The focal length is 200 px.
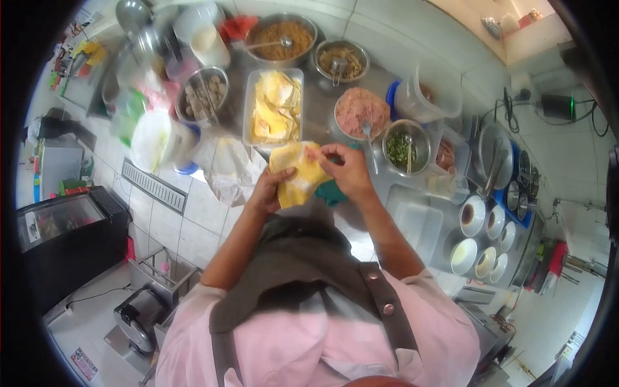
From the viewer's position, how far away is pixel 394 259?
0.375m

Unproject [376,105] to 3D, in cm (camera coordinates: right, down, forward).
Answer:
(14.8, -23.8, 47.0)

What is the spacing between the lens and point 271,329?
164 millimetres

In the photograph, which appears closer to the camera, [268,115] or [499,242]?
[268,115]

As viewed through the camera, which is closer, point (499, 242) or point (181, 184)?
point (499, 242)

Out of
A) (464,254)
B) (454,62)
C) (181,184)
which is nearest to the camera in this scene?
(454,62)

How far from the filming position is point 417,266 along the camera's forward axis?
373mm

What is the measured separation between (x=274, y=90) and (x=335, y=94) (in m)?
0.201

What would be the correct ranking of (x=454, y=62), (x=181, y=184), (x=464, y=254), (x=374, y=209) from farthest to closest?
(x=181, y=184), (x=464, y=254), (x=454, y=62), (x=374, y=209)

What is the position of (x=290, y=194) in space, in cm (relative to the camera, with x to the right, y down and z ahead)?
(-6.5, -0.3, 42.6)

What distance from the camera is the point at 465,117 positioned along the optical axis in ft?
1.816

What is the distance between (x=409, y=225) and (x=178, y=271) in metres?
2.233

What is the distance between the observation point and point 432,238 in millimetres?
628

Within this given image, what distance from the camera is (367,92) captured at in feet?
1.657

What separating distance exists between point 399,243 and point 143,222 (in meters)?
2.363

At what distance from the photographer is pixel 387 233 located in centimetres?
37.2

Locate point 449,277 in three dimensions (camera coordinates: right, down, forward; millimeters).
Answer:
(1337, 844, 1600)

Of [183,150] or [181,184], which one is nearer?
[183,150]

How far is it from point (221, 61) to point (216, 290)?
62.7 centimetres

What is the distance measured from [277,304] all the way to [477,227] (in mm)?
808

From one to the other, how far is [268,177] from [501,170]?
727mm

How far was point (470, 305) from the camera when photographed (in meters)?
1.817

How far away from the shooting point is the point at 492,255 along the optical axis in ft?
2.147
